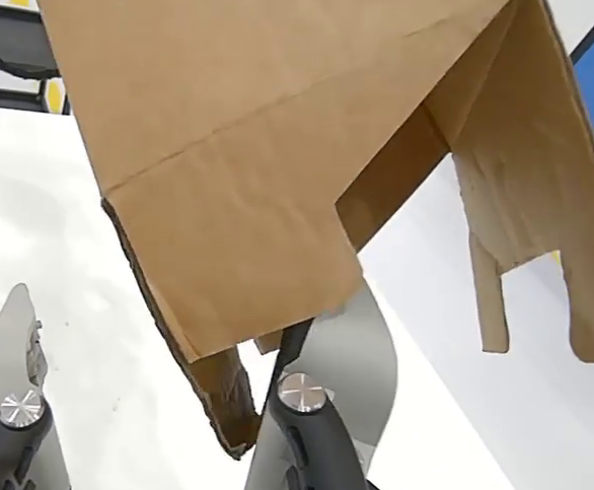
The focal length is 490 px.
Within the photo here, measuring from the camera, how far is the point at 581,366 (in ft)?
7.108

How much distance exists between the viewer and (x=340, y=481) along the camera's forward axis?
75 millimetres

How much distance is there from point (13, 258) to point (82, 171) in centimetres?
15.0

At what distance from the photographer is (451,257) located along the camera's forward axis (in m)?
2.295

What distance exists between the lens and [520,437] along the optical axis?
5.548 ft

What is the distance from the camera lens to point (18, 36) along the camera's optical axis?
1.125 metres

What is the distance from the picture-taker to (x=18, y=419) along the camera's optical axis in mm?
74

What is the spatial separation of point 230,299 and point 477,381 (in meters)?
1.848

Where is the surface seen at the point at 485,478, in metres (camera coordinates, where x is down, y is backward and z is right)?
(0.219, -0.480, 0.168)

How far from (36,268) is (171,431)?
18.5 cm

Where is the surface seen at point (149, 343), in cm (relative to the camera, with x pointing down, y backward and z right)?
(8.7, -39.6, -13.1)

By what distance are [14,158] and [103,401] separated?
11.32 inches

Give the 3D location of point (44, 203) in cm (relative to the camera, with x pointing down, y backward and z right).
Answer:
(-4.0, -44.6, -25.5)

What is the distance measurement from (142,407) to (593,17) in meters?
3.240

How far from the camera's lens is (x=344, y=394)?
91 mm

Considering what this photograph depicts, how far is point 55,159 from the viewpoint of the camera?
0.497 m

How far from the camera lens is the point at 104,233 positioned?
0.459 meters
